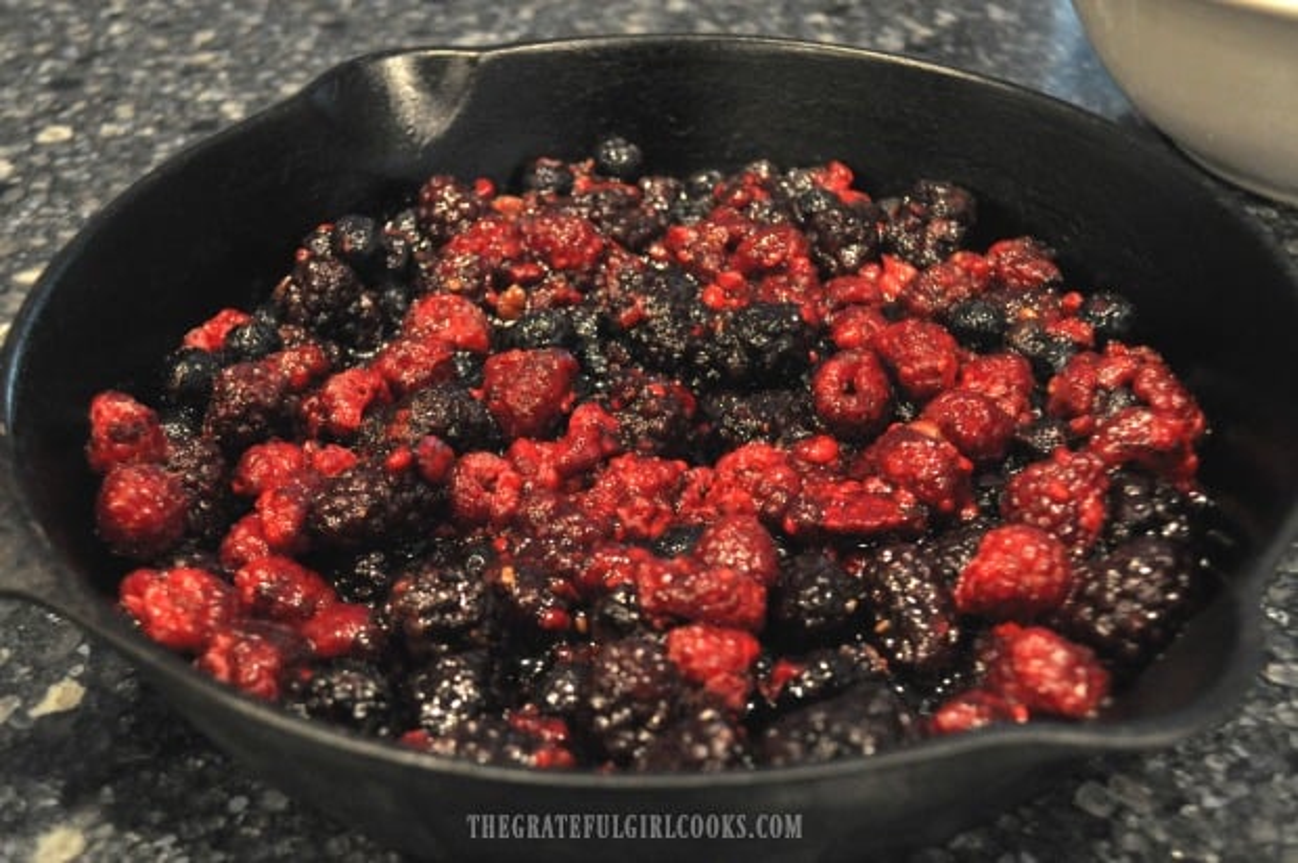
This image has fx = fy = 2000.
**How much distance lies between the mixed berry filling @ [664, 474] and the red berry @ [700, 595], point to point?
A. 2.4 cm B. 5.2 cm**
B

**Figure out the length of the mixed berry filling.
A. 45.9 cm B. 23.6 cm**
B

